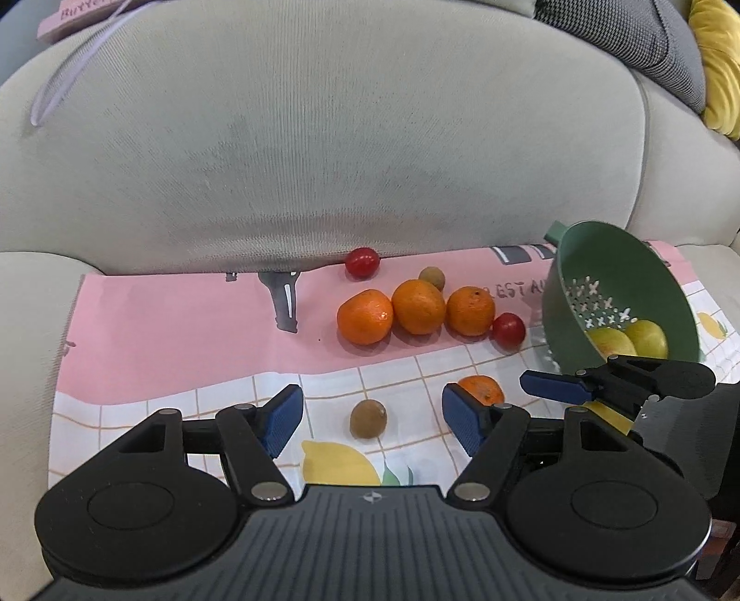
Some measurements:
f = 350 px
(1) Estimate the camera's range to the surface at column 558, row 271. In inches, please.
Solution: The surface at column 558, row 271 sits about 9.9 inches away.
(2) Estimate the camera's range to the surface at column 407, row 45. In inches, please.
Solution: The surface at column 407, row 45 sits about 10.0 inches away.
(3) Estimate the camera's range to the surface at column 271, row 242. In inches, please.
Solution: The surface at column 271, row 242 sits about 12.7 inches away.
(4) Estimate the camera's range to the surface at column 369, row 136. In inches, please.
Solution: The surface at column 369, row 136 sits about 11.3 inches away.
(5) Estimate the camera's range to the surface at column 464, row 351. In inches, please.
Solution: The surface at column 464, row 351 sits about 11.5 inches away.
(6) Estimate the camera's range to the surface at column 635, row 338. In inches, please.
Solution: The surface at column 635, row 338 sits about 10.4 inches away.
